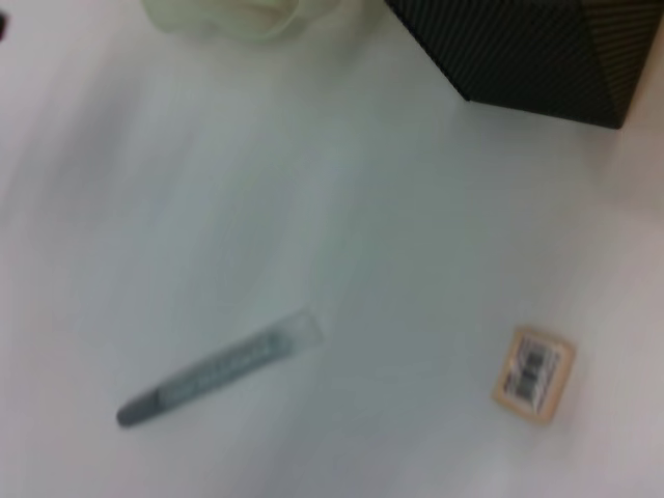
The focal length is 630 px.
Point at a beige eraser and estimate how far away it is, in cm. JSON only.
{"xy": [532, 375], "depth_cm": 24.6}
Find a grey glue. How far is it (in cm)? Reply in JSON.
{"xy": [213, 367], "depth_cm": 32.3}
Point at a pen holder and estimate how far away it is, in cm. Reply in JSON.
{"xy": [518, 47], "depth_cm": 21.8}
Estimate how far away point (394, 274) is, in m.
0.295
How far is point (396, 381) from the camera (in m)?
0.284
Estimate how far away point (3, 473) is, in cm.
39.9
